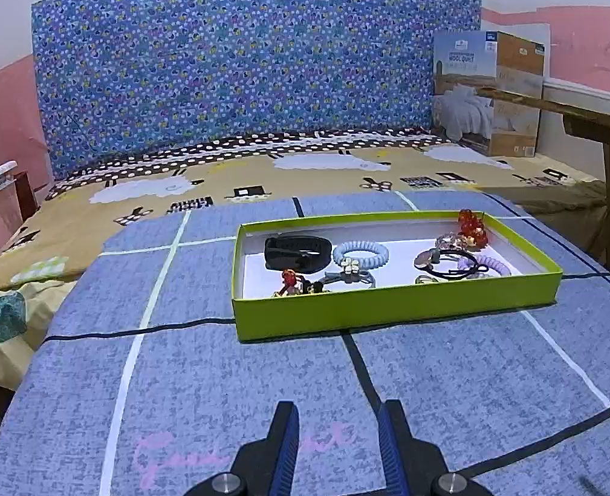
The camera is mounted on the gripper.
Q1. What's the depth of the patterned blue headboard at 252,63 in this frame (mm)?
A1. 1361 millimetres

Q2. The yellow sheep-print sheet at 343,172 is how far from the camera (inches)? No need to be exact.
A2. 40 inches

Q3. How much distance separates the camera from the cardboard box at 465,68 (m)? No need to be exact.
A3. 1.29 metres

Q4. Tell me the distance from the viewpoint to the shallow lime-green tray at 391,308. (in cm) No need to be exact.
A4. 26 centimetres

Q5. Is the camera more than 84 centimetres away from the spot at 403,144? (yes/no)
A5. yes

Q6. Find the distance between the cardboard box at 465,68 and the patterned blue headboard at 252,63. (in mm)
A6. 841 millimetres

